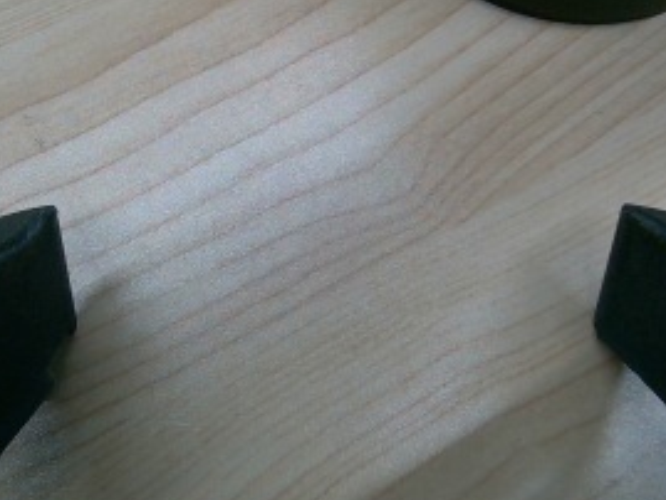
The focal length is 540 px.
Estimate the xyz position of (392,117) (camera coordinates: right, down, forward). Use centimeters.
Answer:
(1.2, -2.8, 11.2)

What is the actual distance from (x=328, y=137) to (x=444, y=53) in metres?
0.034

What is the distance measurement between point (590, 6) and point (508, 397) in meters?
0.085

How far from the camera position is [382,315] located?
96 millimetres

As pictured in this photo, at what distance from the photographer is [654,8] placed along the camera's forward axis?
12.3 centimetres

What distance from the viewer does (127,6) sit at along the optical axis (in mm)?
117

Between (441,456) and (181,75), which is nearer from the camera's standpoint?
(441,456)

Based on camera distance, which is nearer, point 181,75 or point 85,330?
point 85,330

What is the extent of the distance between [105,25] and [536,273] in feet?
0.343

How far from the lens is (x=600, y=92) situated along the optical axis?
0.118 m

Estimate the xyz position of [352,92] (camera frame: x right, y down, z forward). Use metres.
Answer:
(0.004, -0.033, 0.113)

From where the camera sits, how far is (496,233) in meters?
0.104

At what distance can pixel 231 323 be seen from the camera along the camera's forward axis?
93mm

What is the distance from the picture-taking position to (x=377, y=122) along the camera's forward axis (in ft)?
0.364

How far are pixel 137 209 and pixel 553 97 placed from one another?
89mm

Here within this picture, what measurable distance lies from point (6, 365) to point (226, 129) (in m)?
0.061

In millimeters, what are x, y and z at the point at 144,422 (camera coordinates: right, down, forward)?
(-31, 28, 86)

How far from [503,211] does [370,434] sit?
0.049 meters

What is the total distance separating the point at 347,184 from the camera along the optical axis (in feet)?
0.345

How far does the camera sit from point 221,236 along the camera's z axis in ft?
0.325

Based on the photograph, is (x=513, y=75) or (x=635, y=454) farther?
(x=513, y=75)
